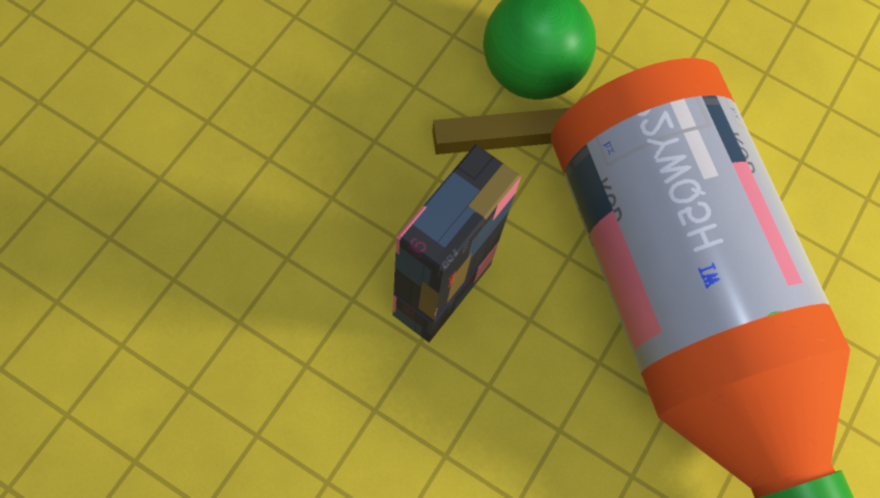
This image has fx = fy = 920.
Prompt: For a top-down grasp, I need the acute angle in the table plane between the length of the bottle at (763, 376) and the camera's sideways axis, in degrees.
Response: Approximately 73 deg

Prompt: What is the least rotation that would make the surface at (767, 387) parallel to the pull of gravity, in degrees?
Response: Approximately 53 deg

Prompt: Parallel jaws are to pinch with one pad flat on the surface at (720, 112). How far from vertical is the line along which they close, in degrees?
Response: Approximately 27 deg

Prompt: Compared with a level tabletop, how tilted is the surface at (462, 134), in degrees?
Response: Approximately 0 deg

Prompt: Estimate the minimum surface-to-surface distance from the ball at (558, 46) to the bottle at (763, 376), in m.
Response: Approximately 0.021 m

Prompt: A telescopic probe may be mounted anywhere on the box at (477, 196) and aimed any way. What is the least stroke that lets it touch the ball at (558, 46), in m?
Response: Approximately 0.059 m

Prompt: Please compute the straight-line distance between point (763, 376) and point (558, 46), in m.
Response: Approximately 0.139 m

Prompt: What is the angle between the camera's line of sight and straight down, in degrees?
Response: Approximately 21 deg

